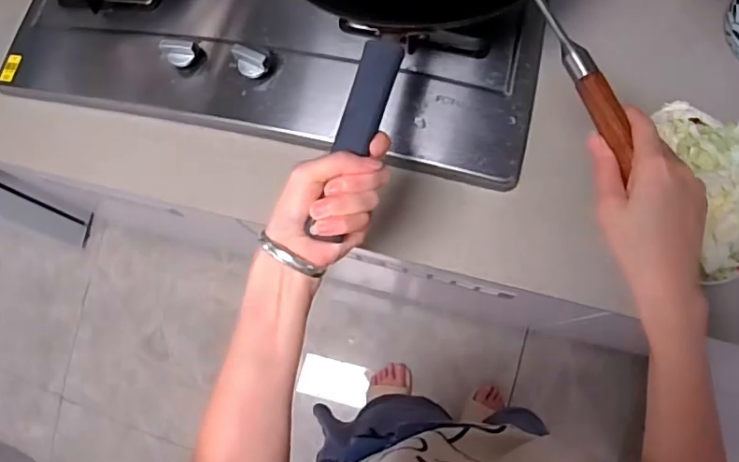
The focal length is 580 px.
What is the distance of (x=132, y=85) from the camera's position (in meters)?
0.856

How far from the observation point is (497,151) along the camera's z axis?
0.603 m

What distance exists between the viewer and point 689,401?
31.1 cm

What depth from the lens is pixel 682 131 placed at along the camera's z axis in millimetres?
519

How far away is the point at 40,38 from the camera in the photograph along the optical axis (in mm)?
694

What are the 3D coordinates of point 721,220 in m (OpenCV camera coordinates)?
(0.356, -0.016, 0.502)

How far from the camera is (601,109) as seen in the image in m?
0.360

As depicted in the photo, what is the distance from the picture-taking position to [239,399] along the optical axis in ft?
1.307

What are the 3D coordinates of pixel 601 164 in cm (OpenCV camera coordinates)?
(15.2, -4.5, 35.4)

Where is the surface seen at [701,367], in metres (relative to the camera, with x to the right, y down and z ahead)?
(0.208, 0.082, 0.308)

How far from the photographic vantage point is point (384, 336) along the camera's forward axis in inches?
57.41

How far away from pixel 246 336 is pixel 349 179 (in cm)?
13.9

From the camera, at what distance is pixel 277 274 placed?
16.51 inches
